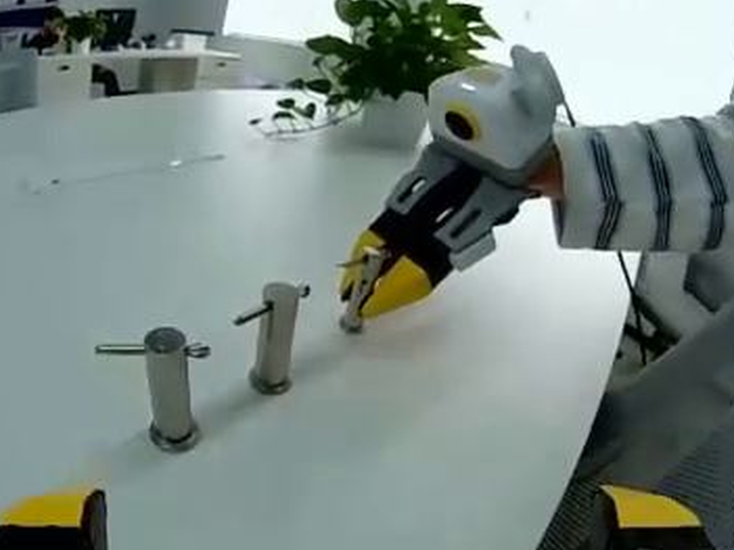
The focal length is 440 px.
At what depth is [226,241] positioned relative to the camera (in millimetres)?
398

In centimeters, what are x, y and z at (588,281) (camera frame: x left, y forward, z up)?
(-29.4, 53.5, -0.5)

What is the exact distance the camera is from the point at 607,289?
53.0cm

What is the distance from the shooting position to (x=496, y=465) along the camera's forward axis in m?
0.24

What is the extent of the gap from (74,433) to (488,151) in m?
0.29

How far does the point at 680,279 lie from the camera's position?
165.5 cm

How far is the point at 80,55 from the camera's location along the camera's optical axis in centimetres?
224.8

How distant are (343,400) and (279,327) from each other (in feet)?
0.22

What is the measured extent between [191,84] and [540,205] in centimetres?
304.4

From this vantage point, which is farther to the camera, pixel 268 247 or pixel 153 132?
pixel 153 132

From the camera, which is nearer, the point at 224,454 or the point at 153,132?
the point at 224,454

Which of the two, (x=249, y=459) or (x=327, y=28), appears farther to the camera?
(x=327, y=28)

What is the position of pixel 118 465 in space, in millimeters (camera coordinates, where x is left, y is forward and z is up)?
(121, 177, -92)

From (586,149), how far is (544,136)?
5.1 centimetres

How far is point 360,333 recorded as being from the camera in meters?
0.32

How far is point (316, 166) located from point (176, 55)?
3.03 meters

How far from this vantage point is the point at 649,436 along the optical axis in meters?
0.27

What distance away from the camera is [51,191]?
414 millimetres

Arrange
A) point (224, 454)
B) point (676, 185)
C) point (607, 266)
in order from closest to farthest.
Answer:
point (224, 454)
point (676, 185)
point (607, 266)

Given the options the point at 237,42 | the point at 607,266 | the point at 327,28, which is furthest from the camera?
the point at 237,42

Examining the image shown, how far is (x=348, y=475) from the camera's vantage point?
8.32 inches

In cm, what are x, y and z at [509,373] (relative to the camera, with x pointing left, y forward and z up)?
(-10.9, 32.1, -7.4)

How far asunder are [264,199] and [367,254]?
0.26 metres
